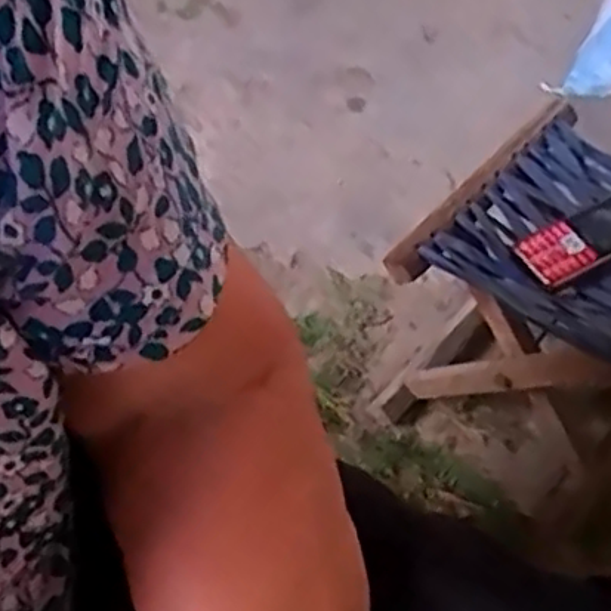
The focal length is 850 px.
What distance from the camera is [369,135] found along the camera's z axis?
111.6 centimetres

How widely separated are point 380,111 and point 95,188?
3.099ft

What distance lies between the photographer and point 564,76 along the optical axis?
1.14m

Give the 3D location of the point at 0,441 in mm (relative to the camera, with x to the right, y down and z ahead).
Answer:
(-91, 41, 257)

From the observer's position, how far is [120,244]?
0.24 meters

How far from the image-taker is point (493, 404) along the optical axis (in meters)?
0.89

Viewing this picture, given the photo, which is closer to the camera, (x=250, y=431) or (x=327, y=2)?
(x=250, y=431)

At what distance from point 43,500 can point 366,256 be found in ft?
2.46

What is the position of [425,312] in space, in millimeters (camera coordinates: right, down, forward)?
(136, 9, 963)

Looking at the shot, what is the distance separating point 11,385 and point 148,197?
6.8 cm

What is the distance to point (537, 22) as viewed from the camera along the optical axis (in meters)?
1.21

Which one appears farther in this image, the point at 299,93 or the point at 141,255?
the point at 299,93

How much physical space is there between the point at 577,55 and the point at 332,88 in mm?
324

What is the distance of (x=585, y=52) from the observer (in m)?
1.11

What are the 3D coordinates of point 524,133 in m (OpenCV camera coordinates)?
(0.200, -0.156, 0.782)

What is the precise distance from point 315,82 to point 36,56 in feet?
3.42

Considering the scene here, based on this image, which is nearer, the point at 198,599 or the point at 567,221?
the point at 198,599

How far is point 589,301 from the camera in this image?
680mm

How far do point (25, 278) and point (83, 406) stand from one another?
8.4 cm

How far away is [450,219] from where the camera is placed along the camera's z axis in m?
0.71

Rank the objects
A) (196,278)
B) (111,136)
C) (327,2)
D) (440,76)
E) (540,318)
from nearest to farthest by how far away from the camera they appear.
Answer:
1. (111,136)
2. (196,278)
3. (540,318)
4. (440,76)
5. (327,2)

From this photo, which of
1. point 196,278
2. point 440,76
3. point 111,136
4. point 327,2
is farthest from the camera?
point 327,2

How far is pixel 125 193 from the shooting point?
24.1 cm
